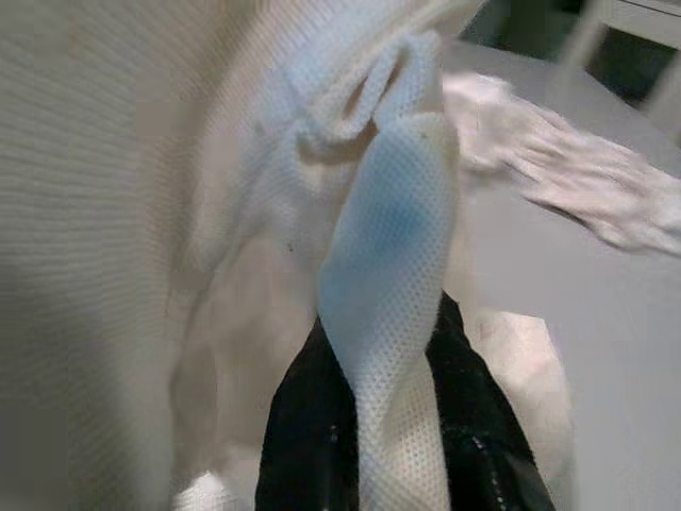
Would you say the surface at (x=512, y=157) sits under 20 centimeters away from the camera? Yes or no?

no

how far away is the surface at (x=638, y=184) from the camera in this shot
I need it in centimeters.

46.5 centimeters

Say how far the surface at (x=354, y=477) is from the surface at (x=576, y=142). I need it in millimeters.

608 millimeters

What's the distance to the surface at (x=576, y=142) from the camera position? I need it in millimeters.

553 millimeters

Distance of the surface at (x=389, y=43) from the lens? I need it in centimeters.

6.1 centimeters

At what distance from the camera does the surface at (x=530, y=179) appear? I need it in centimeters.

51.0 centimeters

